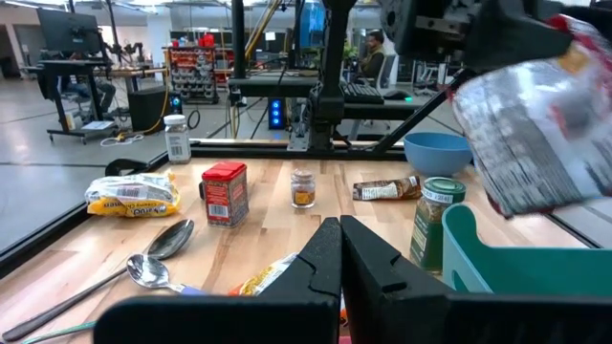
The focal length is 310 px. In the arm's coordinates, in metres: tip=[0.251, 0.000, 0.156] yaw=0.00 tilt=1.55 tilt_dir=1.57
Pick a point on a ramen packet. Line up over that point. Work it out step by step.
Ramen packet: pixel (553, 161)
Where the gripper would land: below the image
Gap right in the image ≈ 0.140 m
Gap up in the image ≈ 0.083 m
Image right, in the arm's axes = (cos(yaw), sin(yaw)) = (cos(0.00), sin(0.00)) = (1.000, 0.000)
Image up, in the arm's axes = (-sin(yaw), cos(yaw)) = (0.000, 1.000)
Move = gap right * image right + gap up * image up = 0.140 * (1.000, 0.000) + 0.083 * (0.000, 1.000) = (0.140, 0.083) m
New position = tip + move = (0.251, 0.000) + (0.140, 0.083) = (0.391, 0.083) m
Length of the move = sqrt(0.140^2 + 0.083^2) = 0.163 m
Already lined up (within 0.02 m)? 0.163 >= 0.02, so no
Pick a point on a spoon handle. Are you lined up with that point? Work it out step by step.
Spoon handle: pixel (31, 325)
Where the gripper would land: below the image
Gap right in the image ≈ -0.269 m
Gap up in the image ≈ 0.123 m
Image right, in the arm's axes = (cos(yaw), sin(yaw)) = (cos(0.00), sin(0.00)) = (1.000, 0.000)
Image up, in the arm's axes = (-sin(yaw), cos(yaw)) = (0.000, 1.000)
Move = gap right * image right + gap up * image up = -0.269 * (1.000, 0.000) + 0.123 * (0.000, 1.000) = (-0.269, 0.123) m
New position = tip + move = (0.251, 0.000) + (-0.269, 0.123) = (-0.018, 0.123) m
Length of the move = sqrt((-0.269)^2 + 0.123^2) = 0.296 m
Lined up (within 0.02 m)? 0.296 >= 0.02, so no
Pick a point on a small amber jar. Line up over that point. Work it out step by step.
Small amber jar: pixel (302, 177)
Where the gripper would land: below the image
Gap right in the image ≈ -0.020 m
Gap up in the image ≈ 0.376 m
Image right, in the arm's axes = (cos(yaw), sin(yaw)) = (cos(0.00), sin(0.00)) = (1.000, 0.000)
Image up, in the arm's axes = (-sin(yaw), cos(yaw)) = (0.000, 1.000)
Move = gap right * image right + gap up * image up = -0.020 * (1.000, 0.000) + 0.376 * (0.000, 1.000) = (-0.020, 0.376) m
New position = tip + move = (0.251, 0.000) + (-0.020, 0.376) = (0.231, 0.376) m
Length of the move = sqrt((-0.020)^2 + 0.376^2) = 0.377 m
Already lined up (within 0.02 m)? 0.377 >= 0.02, so no
